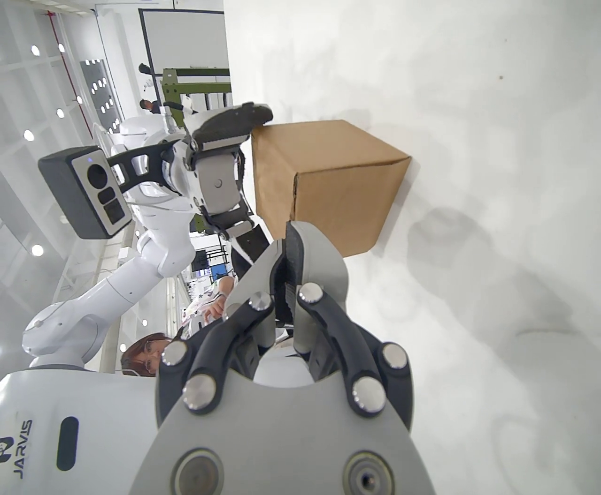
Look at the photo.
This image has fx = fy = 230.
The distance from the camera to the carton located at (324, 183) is 12.6 centimeters.
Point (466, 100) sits 10.0 centimeters from the camera.
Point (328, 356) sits 7.6 centimeters from the camera.
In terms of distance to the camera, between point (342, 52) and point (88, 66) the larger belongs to point (88, 66).
